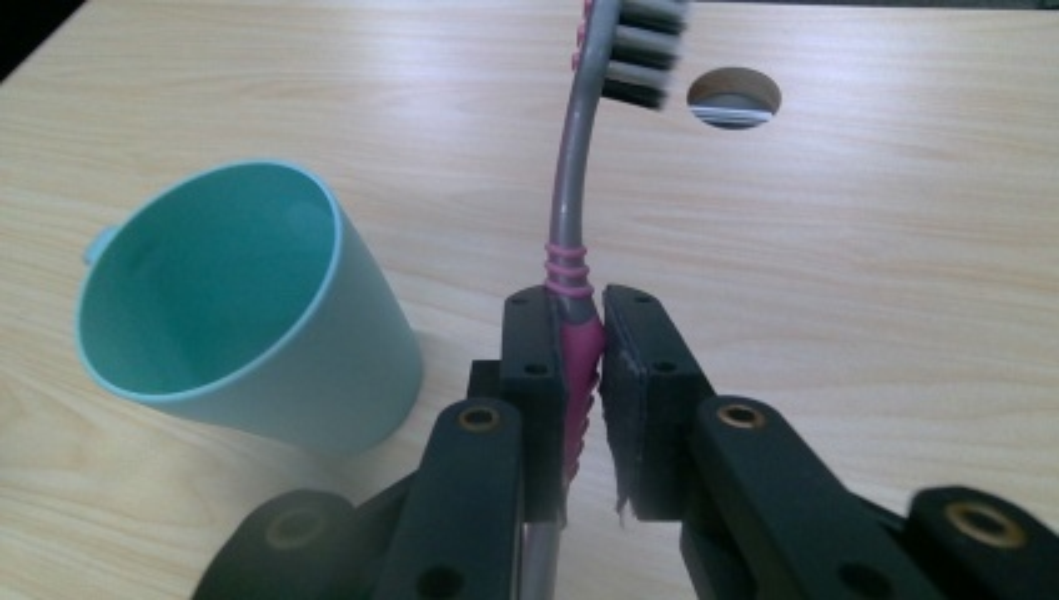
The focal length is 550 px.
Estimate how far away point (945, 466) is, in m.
0.198
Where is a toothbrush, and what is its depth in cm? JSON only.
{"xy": [633, 58], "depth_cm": 10.4}
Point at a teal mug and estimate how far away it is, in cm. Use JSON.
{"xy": [243, 331], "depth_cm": 23.1}
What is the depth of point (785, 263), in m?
0.248
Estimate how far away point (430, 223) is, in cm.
29.2
